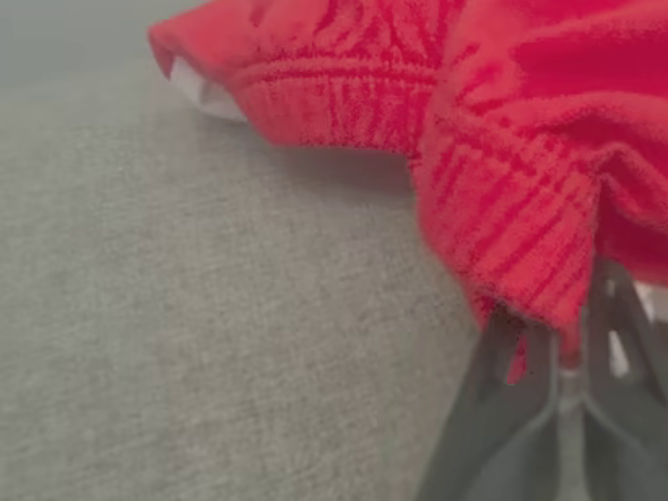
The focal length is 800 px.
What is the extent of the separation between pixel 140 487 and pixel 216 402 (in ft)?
0.057

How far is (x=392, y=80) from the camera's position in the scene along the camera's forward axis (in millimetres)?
139

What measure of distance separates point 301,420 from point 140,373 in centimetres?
3.2

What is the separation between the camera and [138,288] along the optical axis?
0.177 metres

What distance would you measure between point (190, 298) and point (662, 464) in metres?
0.118

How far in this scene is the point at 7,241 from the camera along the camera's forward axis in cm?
19.4

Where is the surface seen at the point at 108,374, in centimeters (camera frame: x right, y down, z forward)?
(-3.9, 2.2, 16.4)

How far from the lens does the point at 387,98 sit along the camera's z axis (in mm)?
141

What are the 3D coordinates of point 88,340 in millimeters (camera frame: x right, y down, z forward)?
(-44, 16, 171)

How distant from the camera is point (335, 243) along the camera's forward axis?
0.572ft

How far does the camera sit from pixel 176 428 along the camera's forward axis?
0.153 m

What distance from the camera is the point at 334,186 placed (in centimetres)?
18.6

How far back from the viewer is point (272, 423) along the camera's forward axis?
149 millimetres

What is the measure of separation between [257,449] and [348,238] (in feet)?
0.155

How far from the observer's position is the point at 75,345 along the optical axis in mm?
170

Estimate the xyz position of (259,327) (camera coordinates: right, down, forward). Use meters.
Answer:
(-0.013, 0.014, 0.164)
